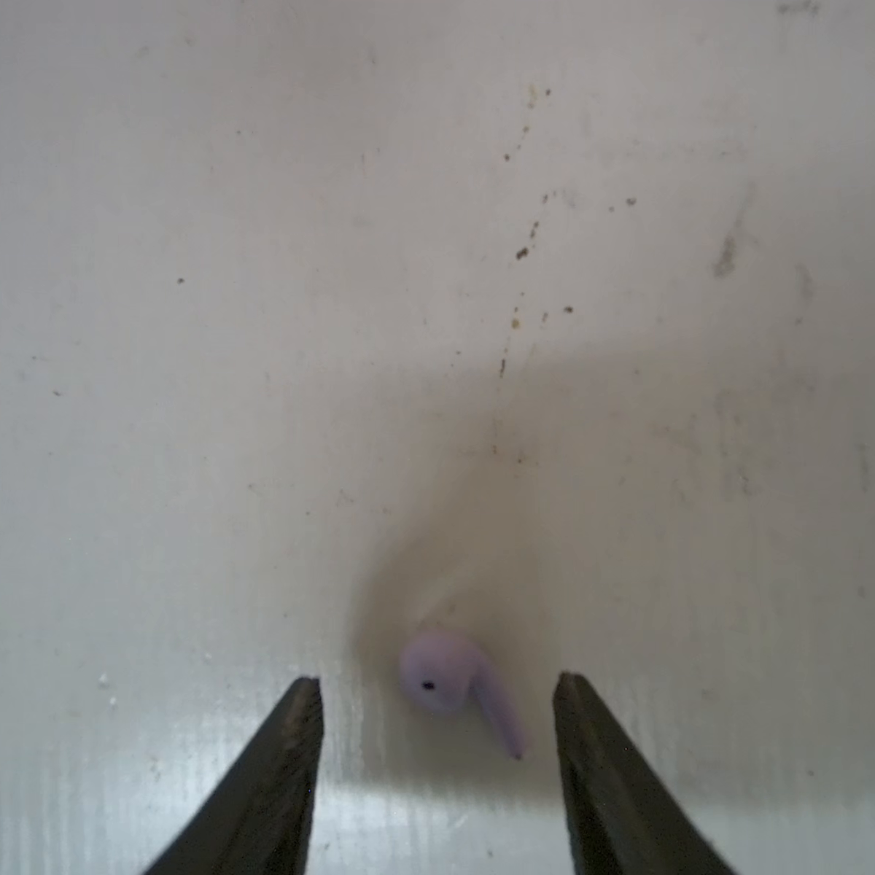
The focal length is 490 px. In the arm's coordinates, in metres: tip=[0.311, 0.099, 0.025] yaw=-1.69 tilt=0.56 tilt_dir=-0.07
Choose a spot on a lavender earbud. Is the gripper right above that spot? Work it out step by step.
Lavender earbud: pixel (448, 687)
Where the gripper would land: (436, 670)
Offset right in the image ≈ 0.002 m
Offset up in the image ≈ -0.004 m
Image right, in the arm's axes = (cos(yaw), sin(yaw)) = (cos(-1.69), sin(-1.69)) = (-0.119, -0.993)
Image up, in the arm's axes = (-sin(yaw), cos(yaw)) = (0.993, -0.119)
Move = offset right × image right + offset up × image up = 0.002 × (-0.119, -0.993) + (-0.004) × (0.993, -0.119) = (-0.004, -0.002) m
Goal = tip + move = (0.311, 0.099) + (-0.004, -0.002) = (0.307, 0.097) m
Length of the move = √((-0.004)² + (-0.002)²) = 0.004 m
Lined up (within 0.02 m)? 0.004 < 0.02, so yes
